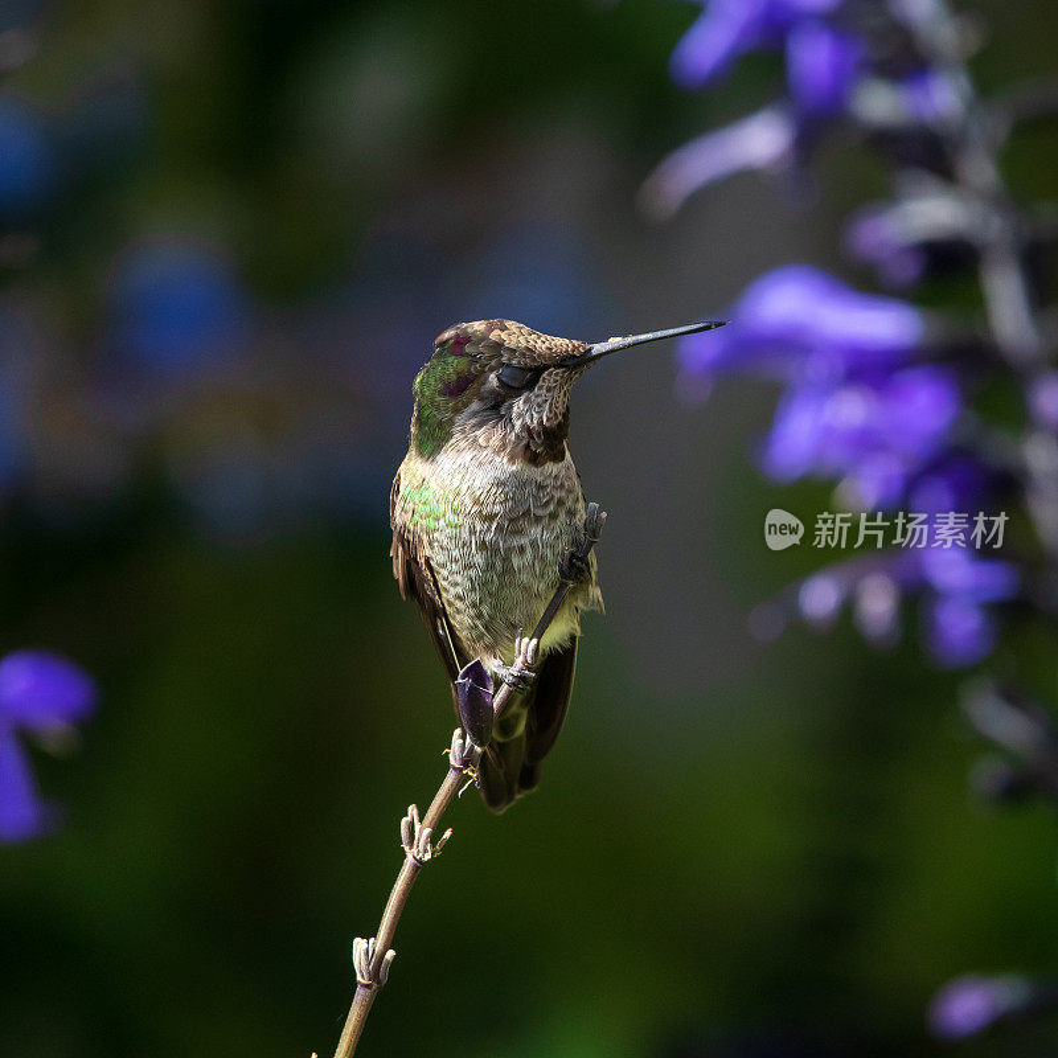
Question: Do you know how wide the hummingbird near [501, 521] is?
Answer: 2.7 cm

Question: Let me know the depth of the hummingbird near [501, 521].
Answer: 26.8 cm

